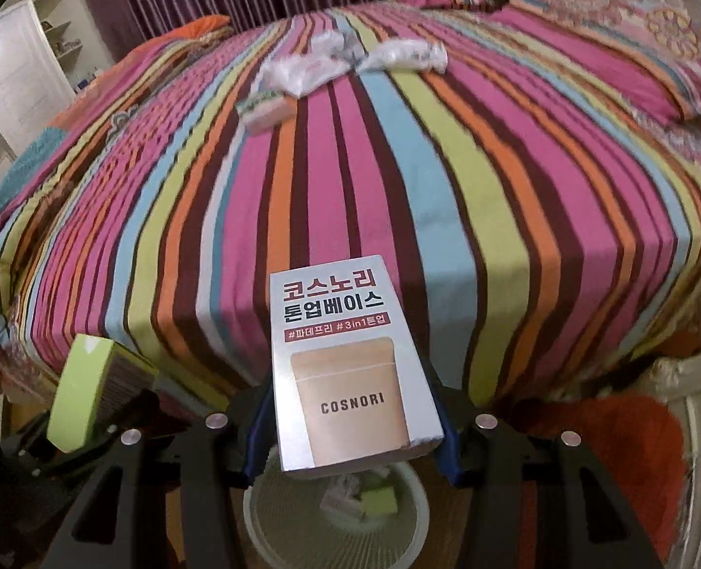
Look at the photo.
**Estimate the true distance between the point at (216, 201) and the white COSNORI box seen at (348, 357).**
Around 19.3 centimetres, point to point.

**Estimate the true distance between the point at (456, 328) and the bright striped cover seen at (395, 186).**
Around 10.2 centimetres, point to point.

**Estimate the true distance between the small green-white box seen at (267, 109) and the point at (168, 331).**
Around 22.8 centimetres, point to point.

**Estimate the true distance between the point at (594, 329) and the point at (175, 399).**
Around 42.6 centimetres, point to point.

**Estimate the true distance between the point at (496, 447) and the point at (397, 252).**
Around 12.7 centimetres, point to point.

